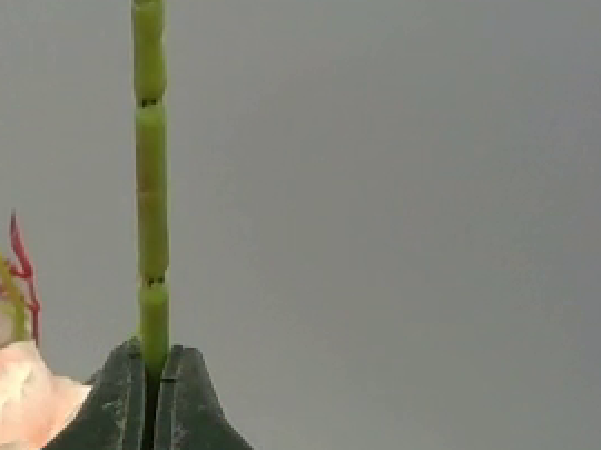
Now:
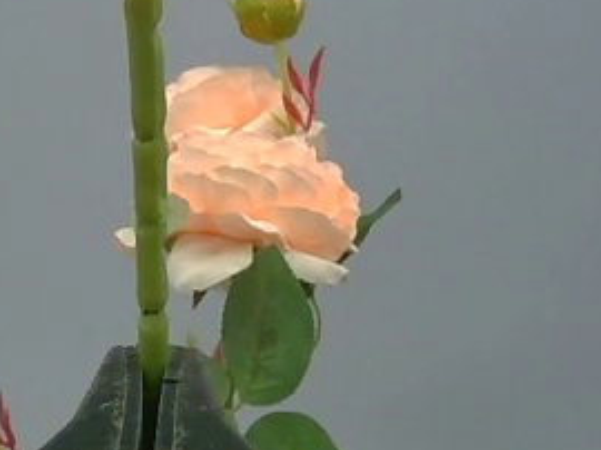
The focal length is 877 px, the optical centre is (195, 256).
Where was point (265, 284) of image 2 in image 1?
moved
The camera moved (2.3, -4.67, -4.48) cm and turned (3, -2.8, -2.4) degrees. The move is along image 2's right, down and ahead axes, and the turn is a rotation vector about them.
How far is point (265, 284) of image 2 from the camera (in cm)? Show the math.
Same point in image 1: it moved, so can't triangulate
Depth by eye ≈ 26.0 cm
